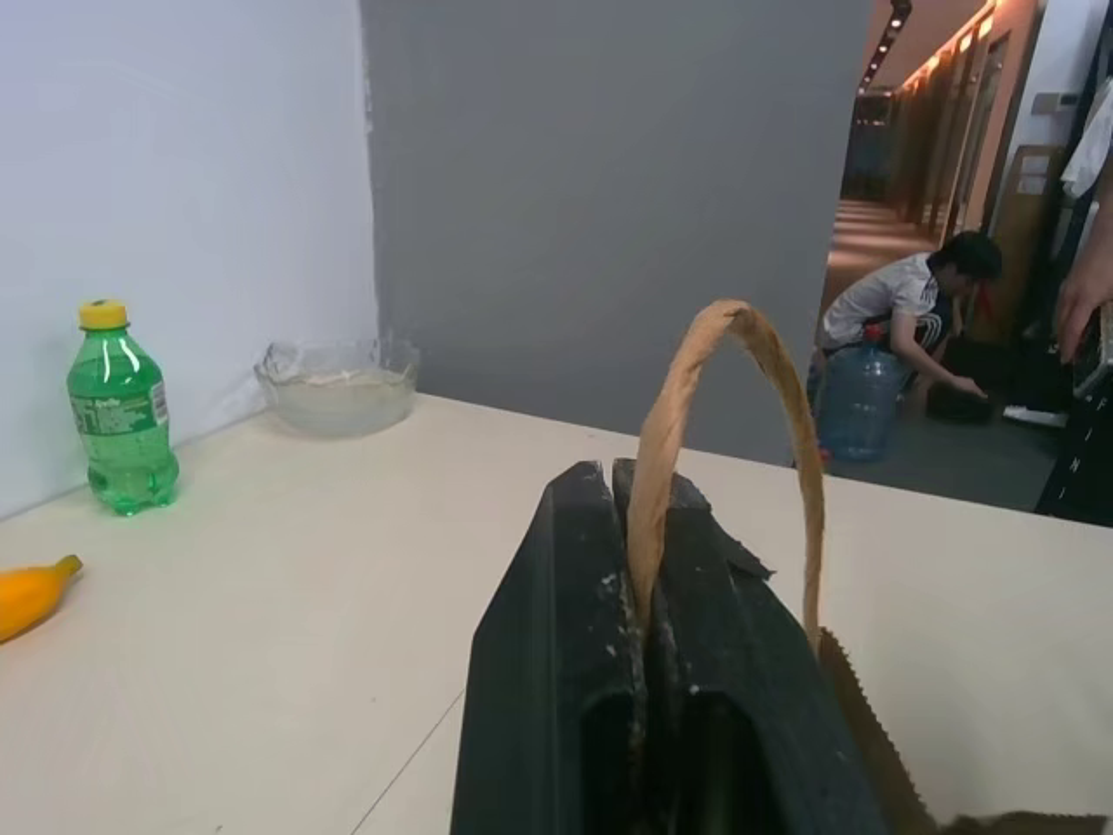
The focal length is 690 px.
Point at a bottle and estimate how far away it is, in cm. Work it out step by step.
Pixel: (117, 392)
Edge pixels: (97, 301), (143, 508)
Apparent size = √((143 - 97)² + (508 - 301)²) = 212 px
Physical size ≈ 16.2 cm
Depth = focal length · physical size / apparent size = 690 · 16.2 / 212 = 52.7 cm
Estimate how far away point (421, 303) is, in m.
0.843
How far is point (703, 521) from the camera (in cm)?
7.2
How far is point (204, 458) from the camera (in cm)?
62.6
